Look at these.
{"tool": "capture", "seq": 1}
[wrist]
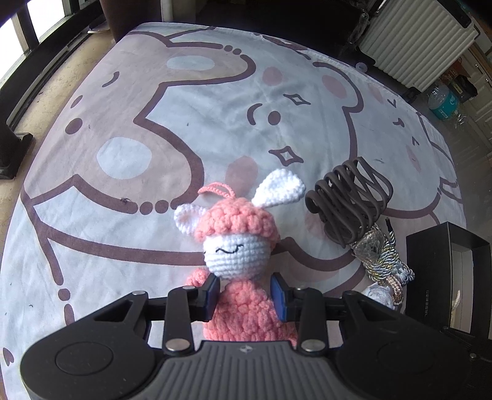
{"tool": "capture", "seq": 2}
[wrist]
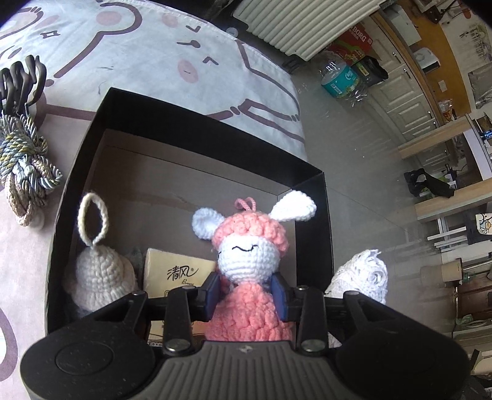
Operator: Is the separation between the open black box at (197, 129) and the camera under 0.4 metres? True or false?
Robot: true
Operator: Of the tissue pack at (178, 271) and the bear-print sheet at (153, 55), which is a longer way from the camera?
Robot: Depth comparison of the tissue pack at (178, 271) and the bear-print sheet at (153, 55): the farther is the bear-print sheet.
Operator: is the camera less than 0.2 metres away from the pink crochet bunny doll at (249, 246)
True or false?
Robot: true
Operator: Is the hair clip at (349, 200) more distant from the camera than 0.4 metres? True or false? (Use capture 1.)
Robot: false
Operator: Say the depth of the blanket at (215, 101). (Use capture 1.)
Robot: The scene depth at the blanket at (215, 101) is 0.235 metres.
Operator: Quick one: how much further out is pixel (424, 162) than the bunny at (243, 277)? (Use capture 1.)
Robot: The difference in camera distance, pixel (424, 162) minus the bunny at (243, 277), is 0.165 metres.
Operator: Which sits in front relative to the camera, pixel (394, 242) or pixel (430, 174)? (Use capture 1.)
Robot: The nearer to the camera, of pixel (394, 242) and pixel (430, 174), is pixel (394, 242).
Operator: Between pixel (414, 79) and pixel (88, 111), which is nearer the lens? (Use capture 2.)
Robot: Out of pixel (88, 111) and pixel (414, 79), closest to the camera is pixel (88, 111).
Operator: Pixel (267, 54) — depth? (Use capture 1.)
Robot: Pixel (267, 54) is at a depth of 0.278 metres.
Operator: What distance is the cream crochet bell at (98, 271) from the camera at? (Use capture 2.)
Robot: The cream crochet bell at (98, 271) is at a depth of 0.097 metres.
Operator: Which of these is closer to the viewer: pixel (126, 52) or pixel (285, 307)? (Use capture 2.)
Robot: Out of pixel (126, 52) and pixel (285, 307), closest to the camera is pixel (285, 307).
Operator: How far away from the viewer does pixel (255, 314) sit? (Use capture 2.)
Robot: Pixel (255, 314) has a depth from the camera of 0.124 metres.
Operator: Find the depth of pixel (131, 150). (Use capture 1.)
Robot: Relative to the camera, pixel (131, 150) sits at a depth of 0.200 metres.
